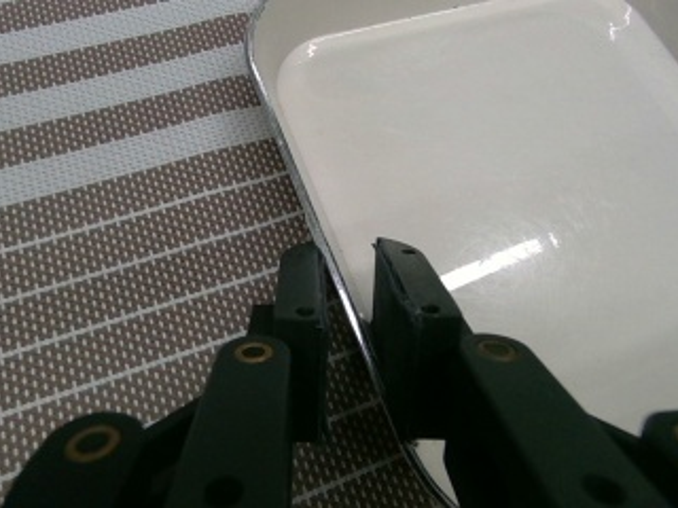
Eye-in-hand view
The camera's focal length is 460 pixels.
Relative to the camera, the dish at (530, 149) sits at a depth of 14.1 cm.
The mat at (64, 191) appears at a camera distance of 11.3 cm.
Relative to the camera, point (92, 265) sits at a depth of 10.7 cm.
